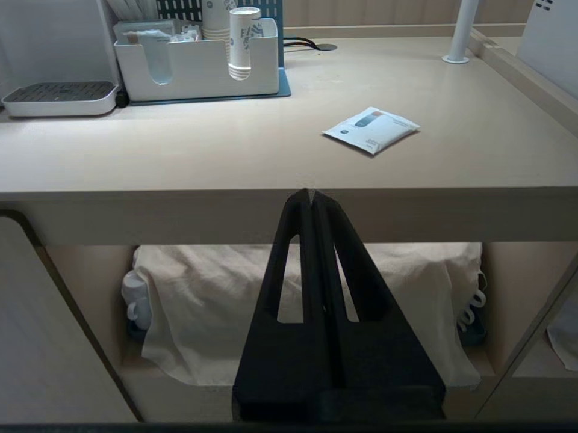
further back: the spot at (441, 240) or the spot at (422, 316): spot at (422, 316)
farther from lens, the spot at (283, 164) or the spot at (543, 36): spot at (543, 36)
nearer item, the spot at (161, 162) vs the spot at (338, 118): spot at (161, 162)
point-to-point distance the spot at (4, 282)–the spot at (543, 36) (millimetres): 1014
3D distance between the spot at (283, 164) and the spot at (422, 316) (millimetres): 463
